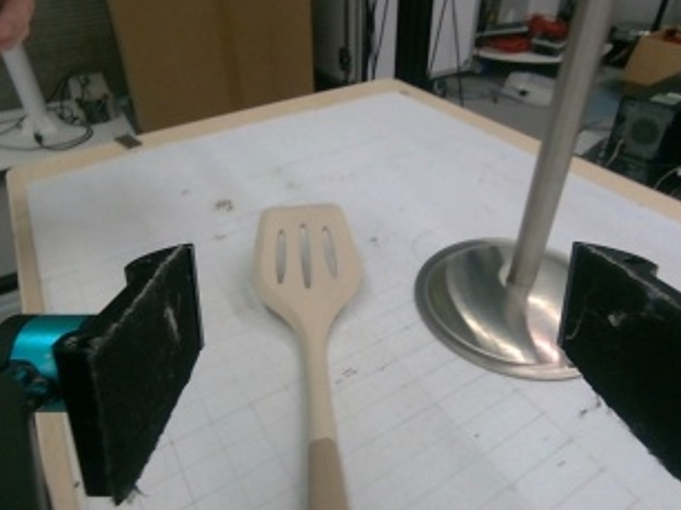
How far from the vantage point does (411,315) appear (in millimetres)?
345

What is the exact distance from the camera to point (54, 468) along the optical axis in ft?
0.85

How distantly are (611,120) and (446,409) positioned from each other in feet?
7.50

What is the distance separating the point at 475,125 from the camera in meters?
0.63

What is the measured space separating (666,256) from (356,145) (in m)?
0.34

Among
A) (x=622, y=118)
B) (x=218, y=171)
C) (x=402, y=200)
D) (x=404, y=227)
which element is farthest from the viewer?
(x=622, y=118)

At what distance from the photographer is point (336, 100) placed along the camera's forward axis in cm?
71.3

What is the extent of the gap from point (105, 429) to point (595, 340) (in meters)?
0.08

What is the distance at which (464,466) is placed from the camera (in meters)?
0.26

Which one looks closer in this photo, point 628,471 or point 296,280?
point 628,471

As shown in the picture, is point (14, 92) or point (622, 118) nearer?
point (622, 118)

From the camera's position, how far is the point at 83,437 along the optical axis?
0.207ft

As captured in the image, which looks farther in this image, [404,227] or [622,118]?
[622,118]

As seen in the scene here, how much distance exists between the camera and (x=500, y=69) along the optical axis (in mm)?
2726

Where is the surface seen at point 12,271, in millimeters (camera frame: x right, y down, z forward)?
(-958, 49, 1379)

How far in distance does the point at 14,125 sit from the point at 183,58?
923 millimetres

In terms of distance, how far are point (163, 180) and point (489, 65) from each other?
8.629 ft

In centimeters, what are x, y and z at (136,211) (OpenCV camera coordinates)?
(-20.0, -4.2, 46.7)

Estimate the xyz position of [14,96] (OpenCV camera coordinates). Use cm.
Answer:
(-161.4, -78.5, 233.0)

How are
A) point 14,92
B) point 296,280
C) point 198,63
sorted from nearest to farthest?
point 296,280 < point 198,63 < point 14,92

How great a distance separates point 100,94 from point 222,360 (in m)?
2.18

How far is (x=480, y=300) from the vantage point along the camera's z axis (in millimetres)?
350

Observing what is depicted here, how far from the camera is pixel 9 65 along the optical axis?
1876 mm
